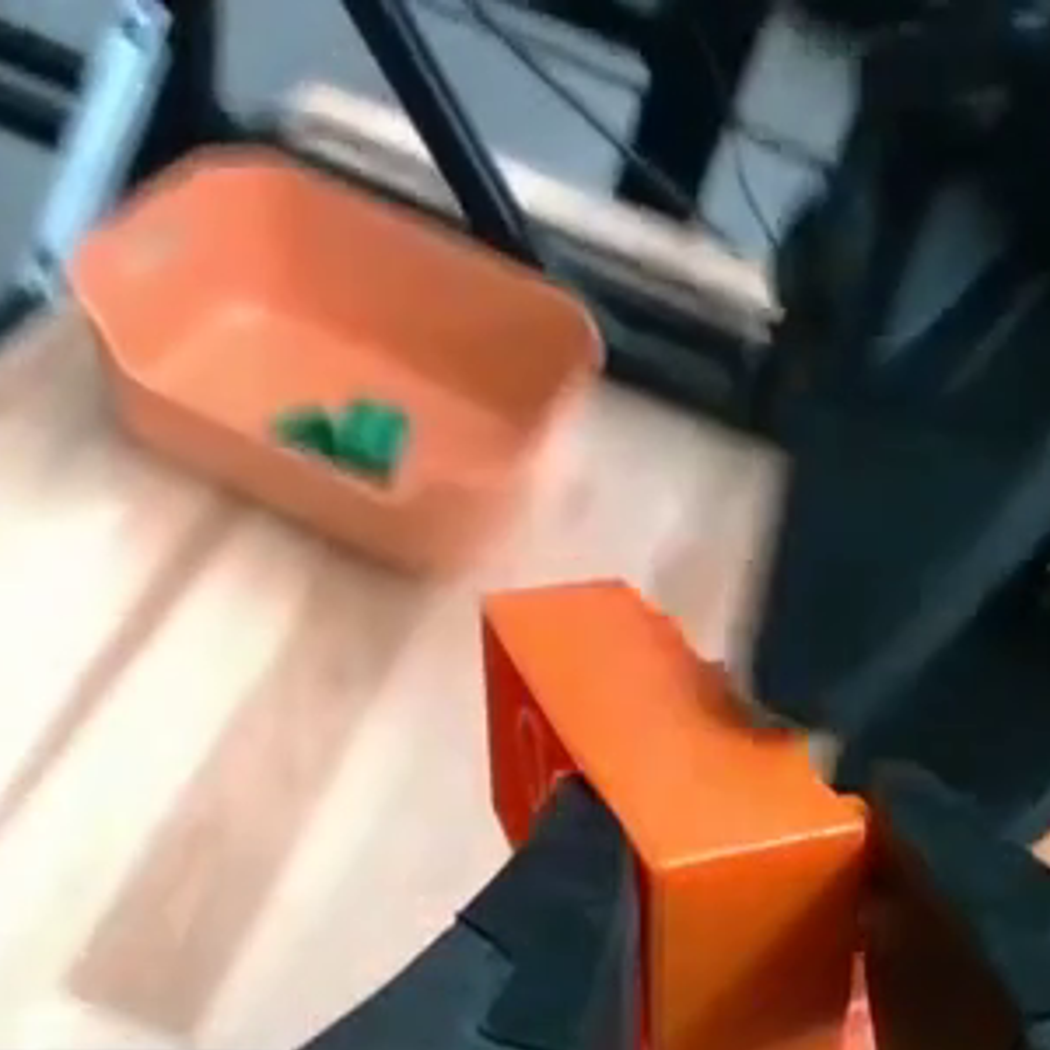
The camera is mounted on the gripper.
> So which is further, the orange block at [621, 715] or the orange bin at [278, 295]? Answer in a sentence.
Looking at the orange block at [621, 715] and the orange bin at [278, 295], the one further back is the orange bin.
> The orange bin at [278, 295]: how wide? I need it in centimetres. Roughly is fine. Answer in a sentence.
The width across the orange bin at [278, 295] works out to 22 cm.
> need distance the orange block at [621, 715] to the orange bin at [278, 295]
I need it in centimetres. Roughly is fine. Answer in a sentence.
The actual distance between the orange block at [621, 715] and the orange bin at [278, 295] is close to 52 cm.
